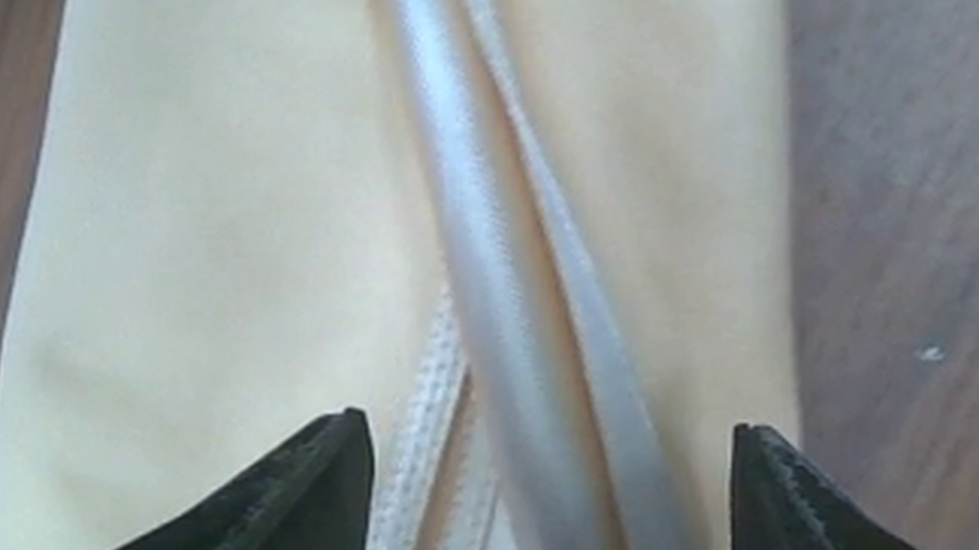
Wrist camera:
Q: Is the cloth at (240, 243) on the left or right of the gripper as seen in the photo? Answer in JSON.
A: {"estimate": "left"}
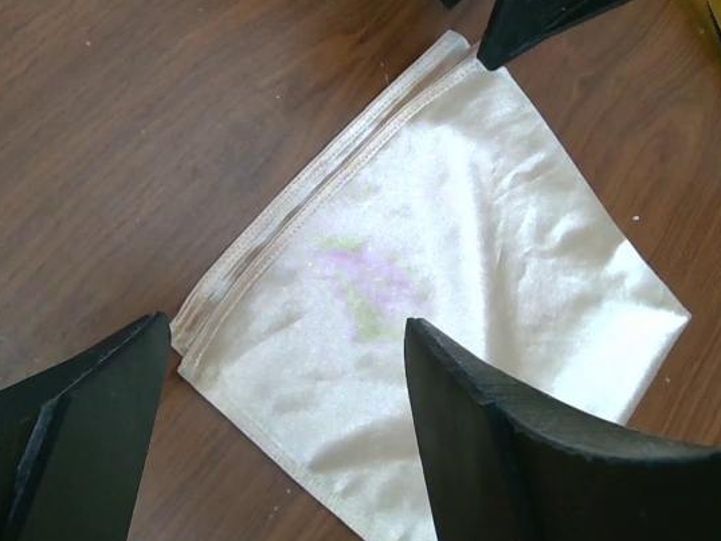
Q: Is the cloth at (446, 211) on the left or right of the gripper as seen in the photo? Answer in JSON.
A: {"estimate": "right"}
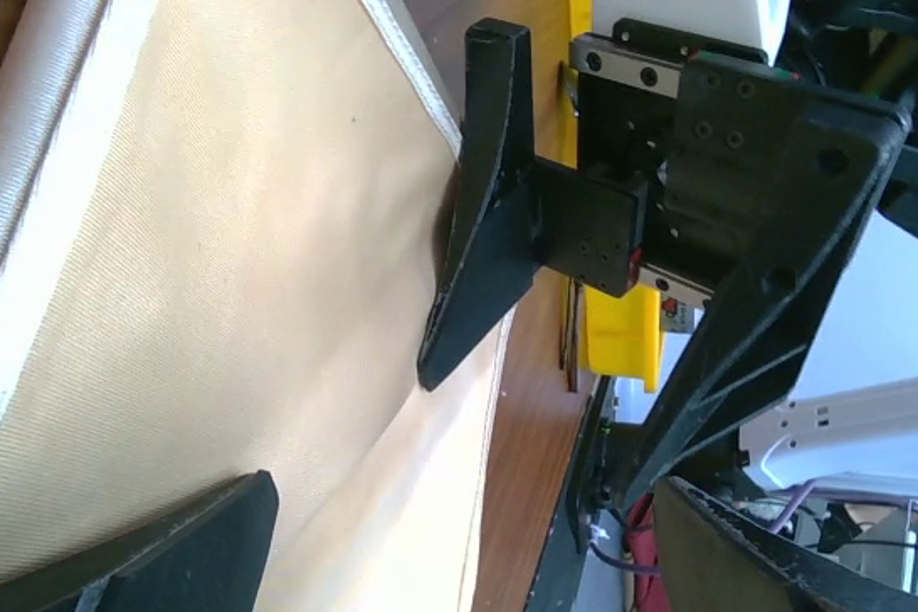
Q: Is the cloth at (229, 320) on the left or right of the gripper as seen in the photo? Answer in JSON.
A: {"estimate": "left"}
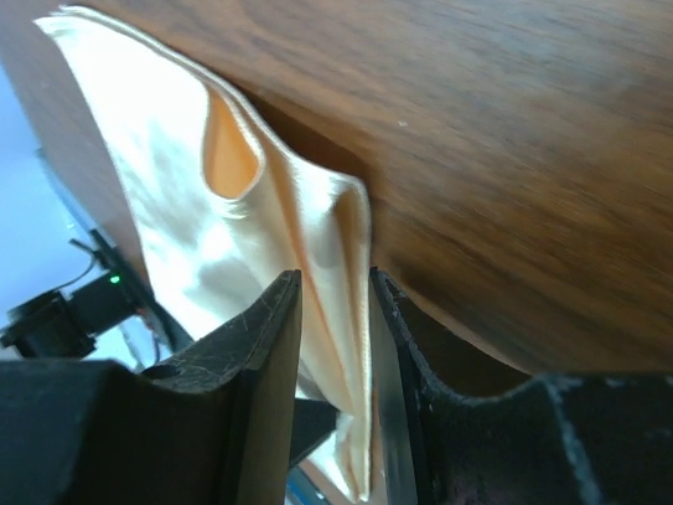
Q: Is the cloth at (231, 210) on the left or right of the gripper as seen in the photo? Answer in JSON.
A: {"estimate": "left"}
